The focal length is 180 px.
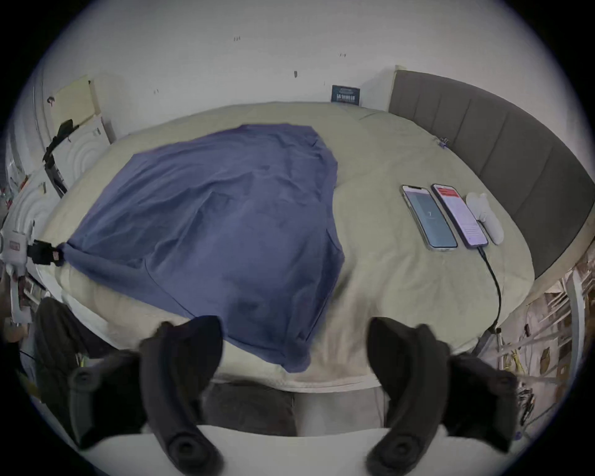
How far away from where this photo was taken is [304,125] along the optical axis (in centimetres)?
47.0

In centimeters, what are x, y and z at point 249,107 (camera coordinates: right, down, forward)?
(-24.4, -65.4, 70.3)

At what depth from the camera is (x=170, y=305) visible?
158 millimetres

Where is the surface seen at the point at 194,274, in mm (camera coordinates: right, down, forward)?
(-119, 41, 179)

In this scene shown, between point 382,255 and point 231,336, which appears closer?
point 231,336

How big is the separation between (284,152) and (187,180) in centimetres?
19.7

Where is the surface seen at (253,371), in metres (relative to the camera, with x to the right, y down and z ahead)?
(-0.041, 0.123, 0.129)

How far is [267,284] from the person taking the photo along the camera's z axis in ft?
0.576

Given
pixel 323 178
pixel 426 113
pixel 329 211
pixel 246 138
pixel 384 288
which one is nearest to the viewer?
pixel 384 288

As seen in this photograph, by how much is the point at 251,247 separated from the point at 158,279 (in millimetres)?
129

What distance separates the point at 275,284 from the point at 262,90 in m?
1.136

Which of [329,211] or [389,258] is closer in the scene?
[389,258]

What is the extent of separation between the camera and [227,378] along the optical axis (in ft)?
0.403

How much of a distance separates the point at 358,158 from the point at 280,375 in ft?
1.284

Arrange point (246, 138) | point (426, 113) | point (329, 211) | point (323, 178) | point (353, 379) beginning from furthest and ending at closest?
point (426, 113) → point (246, 138) → point (323, 178) → point (329, 211) → point (353, 379)

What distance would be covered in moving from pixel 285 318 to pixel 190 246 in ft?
0.480

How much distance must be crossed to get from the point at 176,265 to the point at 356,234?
23.2 centimetres

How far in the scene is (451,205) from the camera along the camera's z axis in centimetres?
25.8

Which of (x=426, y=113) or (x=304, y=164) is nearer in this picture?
(x=304, y=164)

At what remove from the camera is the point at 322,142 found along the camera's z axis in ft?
1.171

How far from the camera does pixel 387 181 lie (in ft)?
0.969

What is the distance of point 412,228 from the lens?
0.755 ft

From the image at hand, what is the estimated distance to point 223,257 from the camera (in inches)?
7.59
